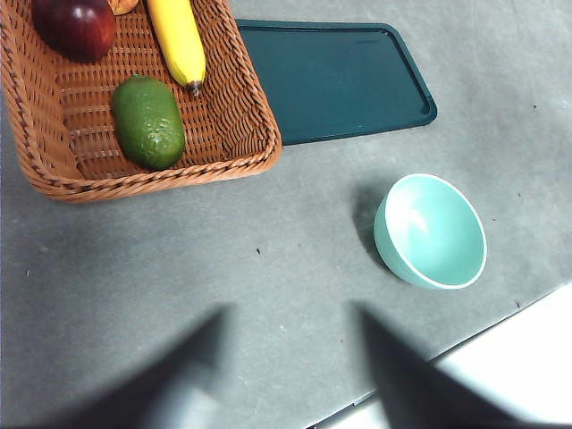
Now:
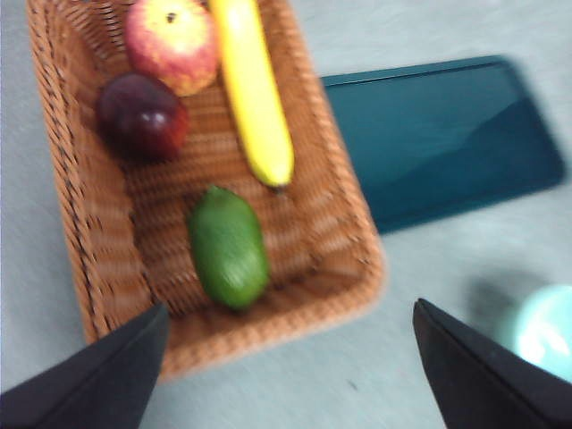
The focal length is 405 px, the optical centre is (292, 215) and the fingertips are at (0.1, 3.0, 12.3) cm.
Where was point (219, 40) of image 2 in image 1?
out of view
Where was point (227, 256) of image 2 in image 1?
[147, 116]
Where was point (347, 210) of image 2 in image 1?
[250, 100]
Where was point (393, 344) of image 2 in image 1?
[292, 223]
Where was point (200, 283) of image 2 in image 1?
[122, 157]
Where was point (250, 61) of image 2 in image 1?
out of view
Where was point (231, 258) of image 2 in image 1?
[150, 119]
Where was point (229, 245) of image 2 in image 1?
[149, 106]
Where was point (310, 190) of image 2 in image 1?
[222, 91]
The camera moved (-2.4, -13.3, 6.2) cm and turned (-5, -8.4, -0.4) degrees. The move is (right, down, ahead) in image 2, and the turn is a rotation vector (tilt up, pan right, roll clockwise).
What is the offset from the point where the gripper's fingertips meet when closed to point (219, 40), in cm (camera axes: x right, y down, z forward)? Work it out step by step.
In image 1: out of view, so can't triangulate
Depth by eye ~ 31.0 cm
Right of the camera = (x - centre x) * depth / focal length = (219 - 292) * 31.0 / 405 = -5.6 cm
Down from the camera = (y - centre y) * depth / focal length = (40 - 215) * 31.0 / 405 = -13.4 cm
Offset = (right, down, depth) - fingertips = (-5.6, -13.4, 31.0) - (0.1, 3.0, 12.3) = (-5.7, -16.4, 18.7) cm
Between the fingers? no
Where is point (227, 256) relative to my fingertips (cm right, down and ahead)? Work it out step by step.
In image 1: (147, 116)
Lens distortion: small
Corrected for the turn = (147, 116) rotated by (5, 8.4, 0.4) degrees = (209, 82)
Shift in y = 82 - 256 = -174 px
Pixels from centre = 82 - 215 = -133 px
Depth = (focal length * move down - pixels from centre * move ahead) / shift = (405 * (-13.3) - (-133) * 6.2) / (-174) = (-5386.5 - (-824.6)) / (-174) = -4561.9 / (-174) = 26.2 cm
Right of the camera = (x - centre x) * depth / focal length = (227 - 292) * 26.2 / 405 = -4.2 cm
Down from the camera = (y - centre y) * depth / focal length = (256 - 215) * 26.2 / 405 = 2.7 cm
Offset = (right, down, depth) - fingertips = (-4.2, 2.7, 26.2) - (0.1, 3.0, 12.3) = (-4.3, -0.3, 13.9) cm
Between the fingers? no
